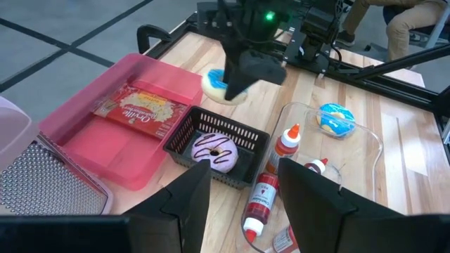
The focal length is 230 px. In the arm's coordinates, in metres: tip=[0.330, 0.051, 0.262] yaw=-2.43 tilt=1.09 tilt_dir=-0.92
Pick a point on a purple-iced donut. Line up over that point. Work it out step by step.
Purple-iced donut: pixel (216, 152)
Going straight down, the gripper lands: below the picture
Gap right in the picture ≈ -0.001 m
Gap up in the picture ≈ 0.186 m
Picture right, in the arm's axes = (cos(yaw), sin(yaw)) = (cos(-2.43), sin(-2.43)) = (-0.757, -0.653)
Picture up, in the arm's axes = (-sin(yaw), cos(yaw)) = (0.653, -0.757)
Move = gap right × picture right + gap up × picture up = -0.001 × (-0.757, -0.653) + 0.186 × (0.653, -0.757) = (0.122, -0.140) m
New position = tip + move = (0.330, 0.051) + (0.122, -0.140) = (0.452, -0.089) m
Length of the move = √(0.122² + (-0.140)²) = 0.186 m
Lined up before the move (within 0.02 m)? 0.186 ≥ 0.02, so no
